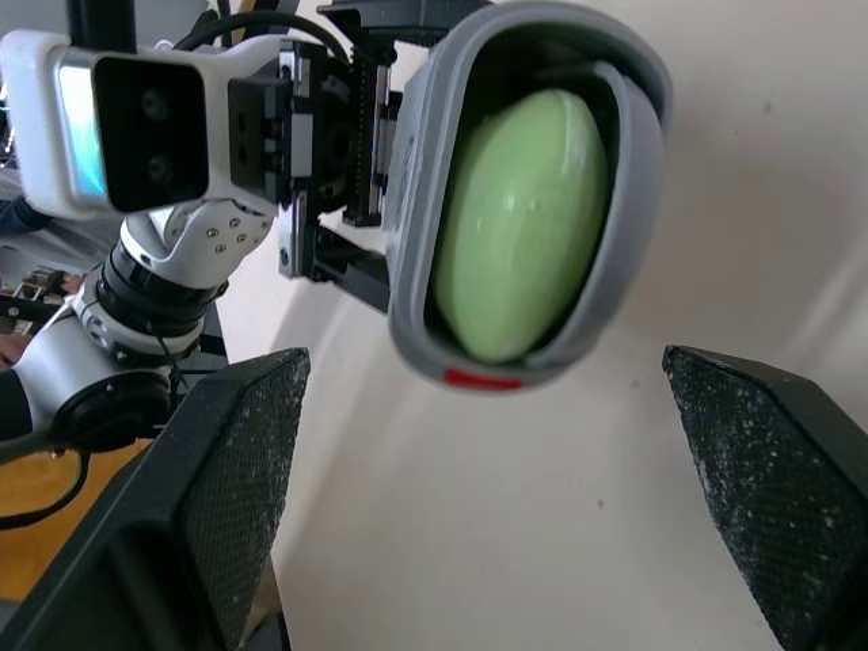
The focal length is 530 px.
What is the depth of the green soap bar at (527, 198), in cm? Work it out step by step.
Physical span: about 4.1 cm
Opposite edges: (490, 362), (552, 90)
Span in the image = sqrt((552 - 490)^2 + (362 - 90)^2) = 279 px
Distance from the camera = focal length * physical span / span in the image = 530 * 4.1 / 279 = 7.8 cm
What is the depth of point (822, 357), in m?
0.116
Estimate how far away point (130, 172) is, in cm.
14.5
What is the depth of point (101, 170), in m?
0.137
